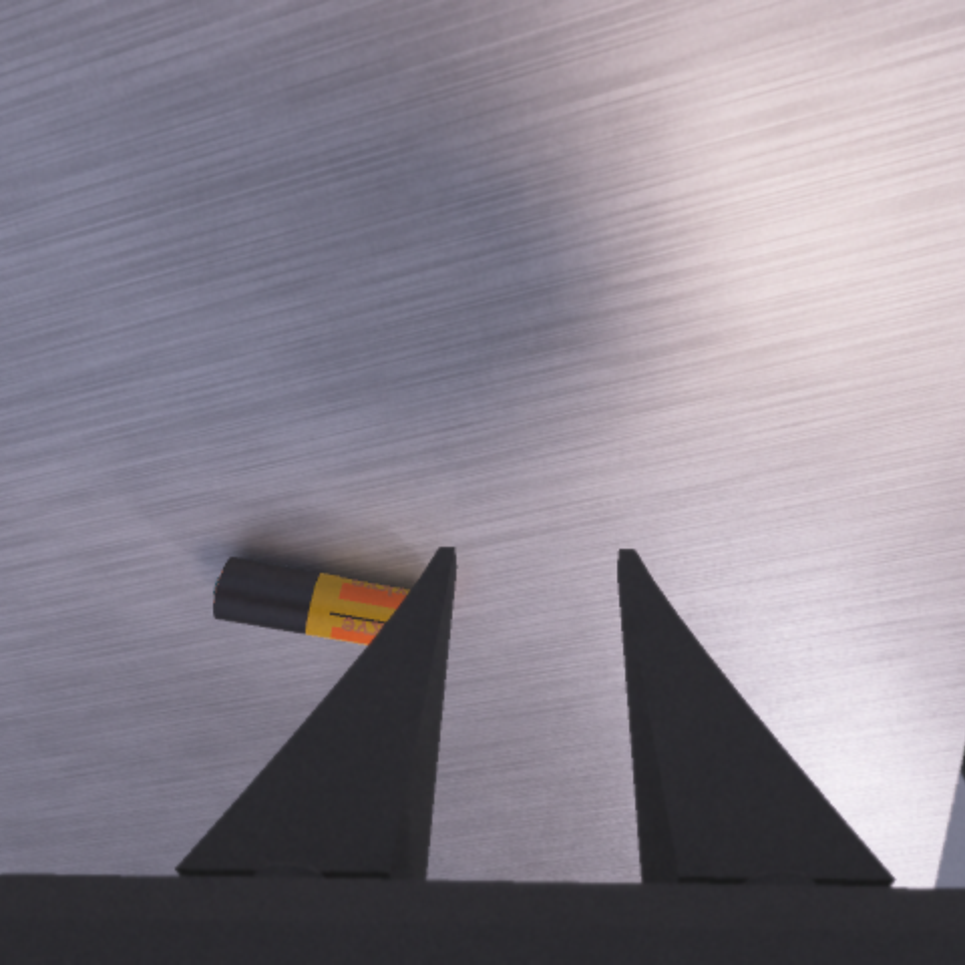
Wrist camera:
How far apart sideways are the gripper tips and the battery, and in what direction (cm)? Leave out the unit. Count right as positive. -5.2
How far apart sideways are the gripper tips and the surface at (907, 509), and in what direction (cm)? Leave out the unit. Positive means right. 8.2
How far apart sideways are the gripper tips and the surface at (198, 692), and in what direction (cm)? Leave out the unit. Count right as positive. -9.3
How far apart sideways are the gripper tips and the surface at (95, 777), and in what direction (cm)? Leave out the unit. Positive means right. -13.7
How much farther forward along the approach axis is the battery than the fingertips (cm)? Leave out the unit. 2.8
